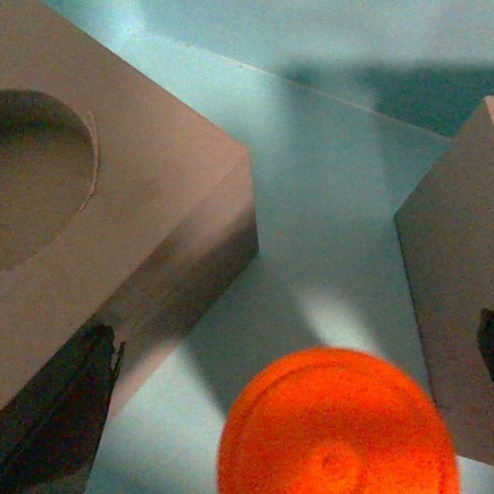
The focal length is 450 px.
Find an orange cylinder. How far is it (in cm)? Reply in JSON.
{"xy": [337, 433], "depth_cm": 8.2}
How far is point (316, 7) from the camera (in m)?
0.166
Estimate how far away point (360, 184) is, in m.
0.194
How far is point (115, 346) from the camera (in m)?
0.117
